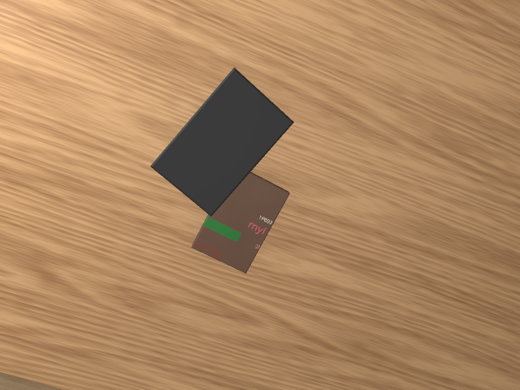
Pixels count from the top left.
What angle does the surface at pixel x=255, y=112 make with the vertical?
around 90°

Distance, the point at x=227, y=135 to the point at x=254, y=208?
around 7.2 inches

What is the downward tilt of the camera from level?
around 78°

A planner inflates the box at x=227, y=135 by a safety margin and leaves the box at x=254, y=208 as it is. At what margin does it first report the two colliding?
around 0.3 inches

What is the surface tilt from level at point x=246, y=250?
around 0°

